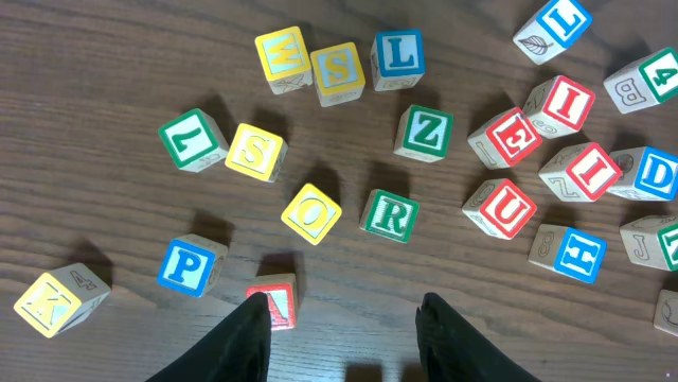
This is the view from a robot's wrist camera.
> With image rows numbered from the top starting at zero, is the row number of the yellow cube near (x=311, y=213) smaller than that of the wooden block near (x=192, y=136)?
No
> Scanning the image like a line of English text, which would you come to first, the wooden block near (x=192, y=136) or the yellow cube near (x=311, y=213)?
The wooden block
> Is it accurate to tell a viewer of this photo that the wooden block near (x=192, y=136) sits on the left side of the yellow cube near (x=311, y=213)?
Yes
